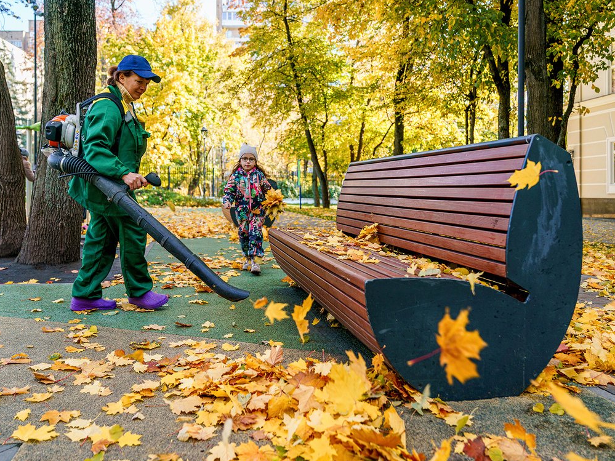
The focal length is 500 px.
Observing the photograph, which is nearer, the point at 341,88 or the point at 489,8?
the point at 489,8

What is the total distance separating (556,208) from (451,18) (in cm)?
773

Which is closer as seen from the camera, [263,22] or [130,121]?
[130,121]

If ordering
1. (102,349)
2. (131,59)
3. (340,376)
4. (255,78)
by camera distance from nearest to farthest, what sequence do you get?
(340,376)
(102,349)
(131,59)
(255,78)

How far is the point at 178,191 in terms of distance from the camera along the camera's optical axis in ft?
97.0

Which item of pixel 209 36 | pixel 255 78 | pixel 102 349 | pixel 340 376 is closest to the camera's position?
pixel 340 376

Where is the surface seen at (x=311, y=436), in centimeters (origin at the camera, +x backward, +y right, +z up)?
(-200, 2, -83)

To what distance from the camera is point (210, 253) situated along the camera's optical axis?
313 inches

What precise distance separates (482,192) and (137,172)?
9.05 ft

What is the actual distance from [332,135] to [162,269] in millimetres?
14640

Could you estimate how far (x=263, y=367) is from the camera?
110 inches

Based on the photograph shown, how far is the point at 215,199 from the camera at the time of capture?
2639 centimetres

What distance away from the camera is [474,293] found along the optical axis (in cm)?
220

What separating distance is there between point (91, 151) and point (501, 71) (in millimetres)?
10539

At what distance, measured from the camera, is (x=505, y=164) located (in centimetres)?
244

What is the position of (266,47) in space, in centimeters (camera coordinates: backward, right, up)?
(-1663, -138, 611)

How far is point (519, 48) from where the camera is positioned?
785 cm

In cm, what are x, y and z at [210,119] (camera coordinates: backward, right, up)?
(-2762, -536, 618)

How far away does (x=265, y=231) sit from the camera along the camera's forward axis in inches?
280

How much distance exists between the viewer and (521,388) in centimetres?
242

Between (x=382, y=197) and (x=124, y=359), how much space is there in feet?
7.66

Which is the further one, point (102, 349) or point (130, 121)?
point (130, 121)

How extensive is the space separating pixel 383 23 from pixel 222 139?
18.8 metres
